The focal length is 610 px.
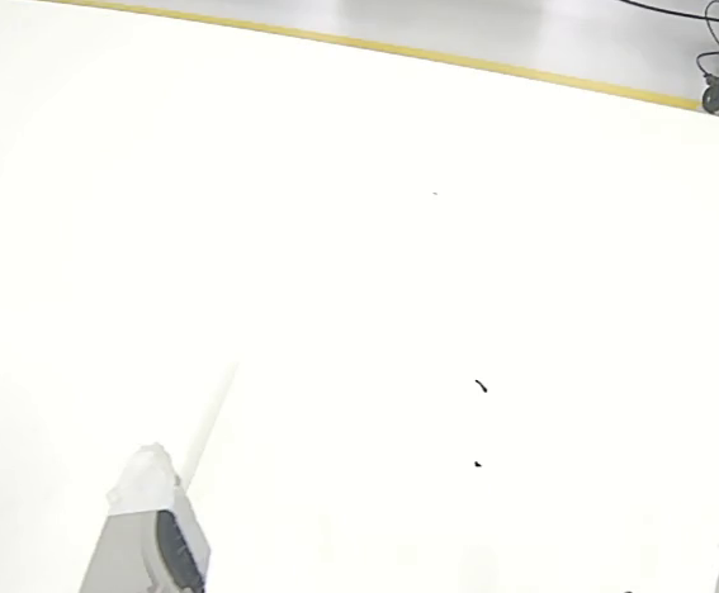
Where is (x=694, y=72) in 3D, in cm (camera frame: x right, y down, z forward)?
(115.5, -78.0, 208.6)

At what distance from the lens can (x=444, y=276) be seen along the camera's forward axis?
0.341 metres

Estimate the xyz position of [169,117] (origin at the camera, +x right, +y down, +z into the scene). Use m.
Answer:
(-0.122, -0.117, 0.442)

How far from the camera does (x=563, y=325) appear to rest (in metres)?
0.318

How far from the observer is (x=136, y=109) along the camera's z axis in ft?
1.466

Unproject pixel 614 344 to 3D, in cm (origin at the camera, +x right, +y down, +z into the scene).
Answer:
(13.6, 2.3, 30.8)

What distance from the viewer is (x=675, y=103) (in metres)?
1.926

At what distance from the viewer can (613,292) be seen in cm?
33.4

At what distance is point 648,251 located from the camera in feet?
1.171

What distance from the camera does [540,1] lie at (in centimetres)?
246.9

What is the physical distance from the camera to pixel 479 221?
0.373 metres

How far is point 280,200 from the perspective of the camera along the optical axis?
385 mm
